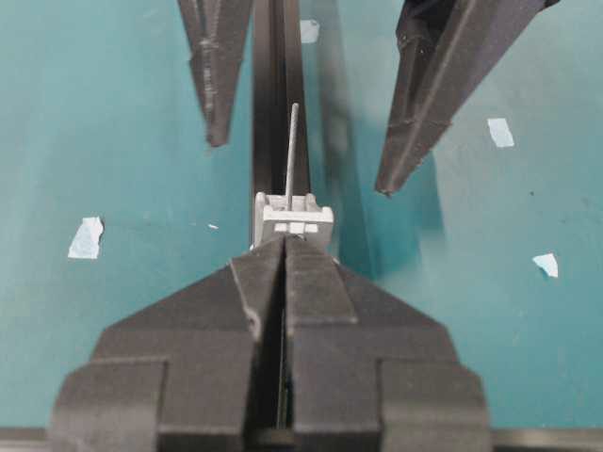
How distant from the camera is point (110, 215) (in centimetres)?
23.4

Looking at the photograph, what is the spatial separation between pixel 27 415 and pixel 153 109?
5.41 inches

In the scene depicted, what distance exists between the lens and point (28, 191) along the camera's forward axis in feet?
0.77

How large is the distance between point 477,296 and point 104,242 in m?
0.14

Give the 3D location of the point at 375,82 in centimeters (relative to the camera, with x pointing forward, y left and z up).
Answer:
(29.5, -3.7, 7.4)

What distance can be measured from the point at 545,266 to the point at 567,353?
0.04 meters

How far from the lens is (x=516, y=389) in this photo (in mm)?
212

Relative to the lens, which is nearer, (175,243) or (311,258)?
(311,258)

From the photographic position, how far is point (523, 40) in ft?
1.08

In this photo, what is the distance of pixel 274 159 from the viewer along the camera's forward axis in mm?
211

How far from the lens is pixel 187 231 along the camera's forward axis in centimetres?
23.4

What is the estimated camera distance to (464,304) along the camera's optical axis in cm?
22.9

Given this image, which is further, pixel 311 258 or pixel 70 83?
pixel 70 83

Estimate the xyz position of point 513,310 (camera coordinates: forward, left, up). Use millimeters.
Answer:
(230, -81, -28)

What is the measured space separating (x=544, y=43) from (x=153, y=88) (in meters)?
0.21

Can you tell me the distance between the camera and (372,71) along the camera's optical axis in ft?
0.98

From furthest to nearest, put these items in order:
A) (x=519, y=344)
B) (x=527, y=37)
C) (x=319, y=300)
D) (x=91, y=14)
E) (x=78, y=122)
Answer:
(x=527, y=37) > (x=91, y=14) > (x=78, y=122) > (x=519, y=344) > (x=319, y=300)

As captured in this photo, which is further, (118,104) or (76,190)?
(118,104)

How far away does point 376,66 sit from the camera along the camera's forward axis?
302mm

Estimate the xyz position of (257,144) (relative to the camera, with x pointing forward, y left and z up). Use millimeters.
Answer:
(213, 14, 31)

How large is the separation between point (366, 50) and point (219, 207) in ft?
0.41

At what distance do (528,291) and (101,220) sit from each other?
16.5 centimetres

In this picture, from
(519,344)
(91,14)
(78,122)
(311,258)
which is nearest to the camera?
(311,258)
